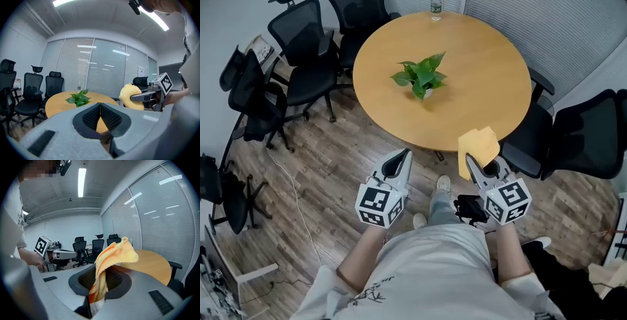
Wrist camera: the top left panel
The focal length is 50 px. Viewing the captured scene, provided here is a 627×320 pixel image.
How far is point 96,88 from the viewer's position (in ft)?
4.423

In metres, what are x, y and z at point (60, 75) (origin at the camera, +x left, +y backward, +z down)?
(1.203, -1.198, -0.142)

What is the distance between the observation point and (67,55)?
4.291 feet

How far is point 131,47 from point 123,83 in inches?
55.22

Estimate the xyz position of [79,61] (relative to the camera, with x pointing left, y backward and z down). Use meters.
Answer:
(0.632, -1.329, -0.546)

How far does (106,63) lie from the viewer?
1365mm

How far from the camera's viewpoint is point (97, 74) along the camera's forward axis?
135.2 centimetres

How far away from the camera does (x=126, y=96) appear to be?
0.187 meters

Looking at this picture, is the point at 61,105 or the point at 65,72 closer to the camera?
the point at 61,105

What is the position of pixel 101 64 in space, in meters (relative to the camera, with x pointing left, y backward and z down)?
(-0.046, -1.358, -0.465)

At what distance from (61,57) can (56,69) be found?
445mm

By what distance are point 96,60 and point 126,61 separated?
3.248 feet

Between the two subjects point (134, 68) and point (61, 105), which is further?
point (134, 68)

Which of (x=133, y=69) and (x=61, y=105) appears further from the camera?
(x=133, y=69)

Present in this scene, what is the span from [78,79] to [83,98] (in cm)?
106.7

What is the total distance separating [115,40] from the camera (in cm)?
136.5

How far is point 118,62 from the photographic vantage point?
1383 millimetres

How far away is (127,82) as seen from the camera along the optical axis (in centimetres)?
139.0

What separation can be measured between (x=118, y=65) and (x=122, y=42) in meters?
0.932

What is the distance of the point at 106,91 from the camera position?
136.0 cm

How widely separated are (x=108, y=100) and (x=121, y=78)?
2.842 feet
